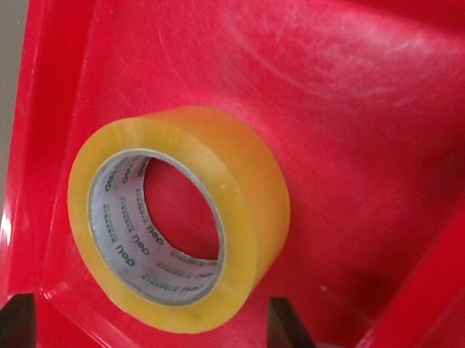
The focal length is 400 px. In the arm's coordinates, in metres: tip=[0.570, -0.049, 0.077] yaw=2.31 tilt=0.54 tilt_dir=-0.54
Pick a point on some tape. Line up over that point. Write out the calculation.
Tape: pixel (175, 292)
Spot straight below the gripper: (227, 234)
Gap right in the picture ≈ -0.013 m
Gap up in the picture ≈ -0.020 m
Picture right, in the arm's axes = (cos(yaw), sin(yaw)) = (cos(2.31), sin(2.31)) = (-0.674, 0.739)
Picture up, in the arm's axes = (-sin(yaw), cos(yaw)) = (-0.739, -0.674)
Move = gap right × picture right + gap up × picture up = -0.013 × (-0.674, 0.739) + (-0.020) × (-0.739, -0.674) = (0.024, 0.004) m
New position = tip + move = (0.570, -0.049) + (0.024, 0.004) = (0.594, -0.045) m
Length of the move = √(0.024² + 0.004²) = 0.024 m
Lined up before moving (within 0.02 m)? 0.024 ≥ 0.02, so no
